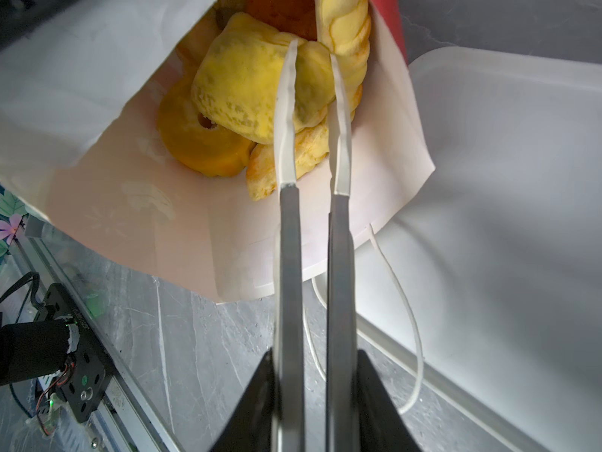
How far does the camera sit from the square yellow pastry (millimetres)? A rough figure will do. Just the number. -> 155
